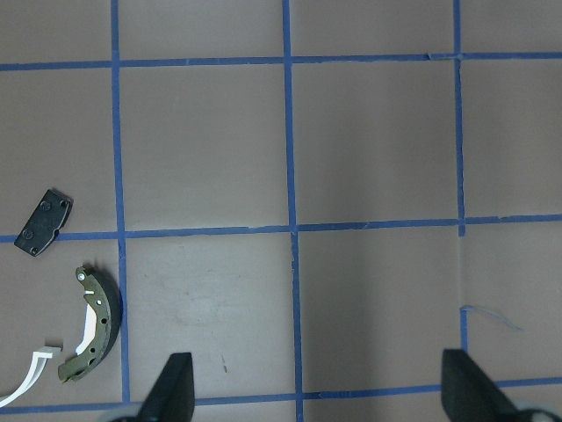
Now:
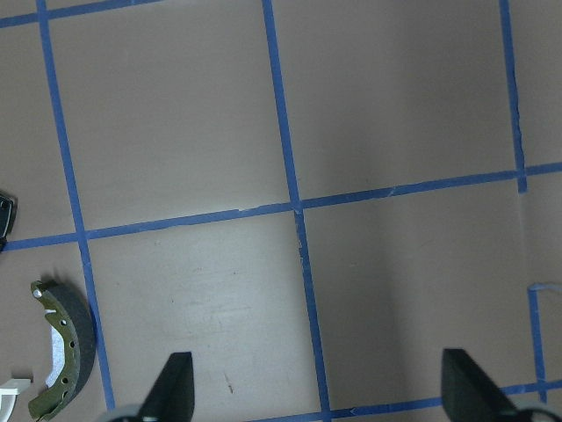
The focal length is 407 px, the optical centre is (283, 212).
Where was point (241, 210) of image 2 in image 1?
[250, 228]
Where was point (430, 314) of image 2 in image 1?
[386, 322]
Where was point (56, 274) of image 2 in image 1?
[96, 263]
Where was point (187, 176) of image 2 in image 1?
[211, 197]
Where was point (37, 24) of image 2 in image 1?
[110, 69]
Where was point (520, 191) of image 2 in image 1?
[460, 235]
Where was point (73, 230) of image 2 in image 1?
[115, 230]
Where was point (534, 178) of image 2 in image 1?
[471, 227]
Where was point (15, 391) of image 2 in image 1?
[50, 355]
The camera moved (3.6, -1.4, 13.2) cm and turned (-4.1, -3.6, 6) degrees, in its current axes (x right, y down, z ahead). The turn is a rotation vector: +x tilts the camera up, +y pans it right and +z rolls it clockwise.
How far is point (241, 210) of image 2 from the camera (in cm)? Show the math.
Match in image 1: (250, 228)
Lens distortion: small
With the camera's turn undone = (250, 228) rotated by (4.1, 3.6, -6) degrees = (276, 201)
Parallax in x = 276 - 241 = 35 px
Pixels from centre = 276 - 283 = -7 px
Depth = (focal length * move right - pixels from centre * move ahead) / parallax = (407 * 3.6 - (-7) * 13.2) / 35 = (1465.2 - (-92.4)) / 35 = 1557.6 / 35 = 44.5 cm
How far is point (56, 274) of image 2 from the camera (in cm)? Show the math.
Match in image 1: (96, 263)
Lens distortion: small
With the camera's turn undone = (96, 263) rotated by (4.1, 3.6, -6) degrees = (132, 250)
Parallax in x = 132 - 56 = 76 px
Pixels from centre = 132 - 283 = -151 px
Depth = (focal length * move right - pixels from centre * move ahead) / parallax = (407 * 3.6 - (-151) * 13.2) / 76 = (1465.2 - (-1993.2)) / 76 = 3458.4 / 76 = 45.5 cm
